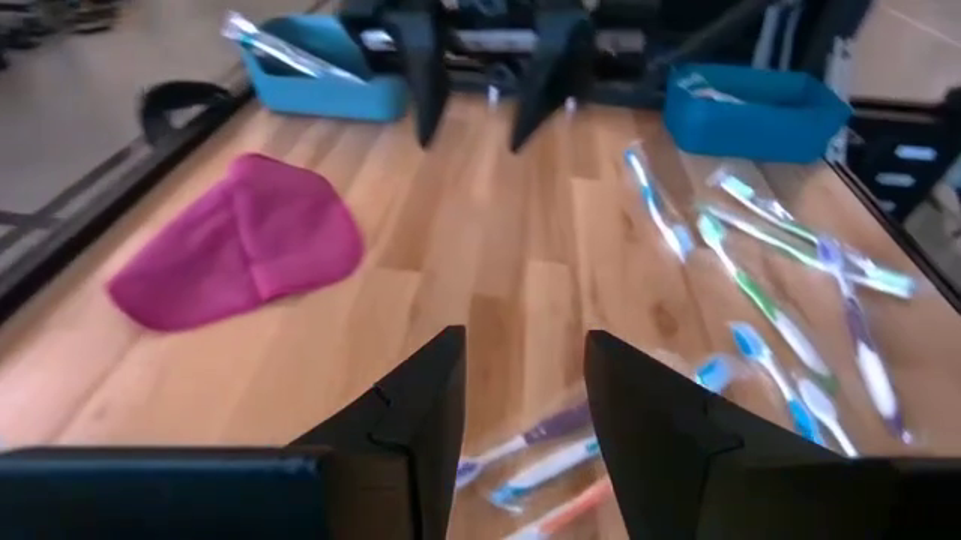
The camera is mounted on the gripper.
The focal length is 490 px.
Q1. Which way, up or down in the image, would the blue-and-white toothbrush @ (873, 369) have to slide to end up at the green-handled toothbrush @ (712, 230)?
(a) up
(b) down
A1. a

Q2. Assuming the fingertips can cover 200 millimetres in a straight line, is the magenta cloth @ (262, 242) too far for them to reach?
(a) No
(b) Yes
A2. b

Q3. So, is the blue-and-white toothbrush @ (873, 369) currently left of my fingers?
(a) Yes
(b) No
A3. b

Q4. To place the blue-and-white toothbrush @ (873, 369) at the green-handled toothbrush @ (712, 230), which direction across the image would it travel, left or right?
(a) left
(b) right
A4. a

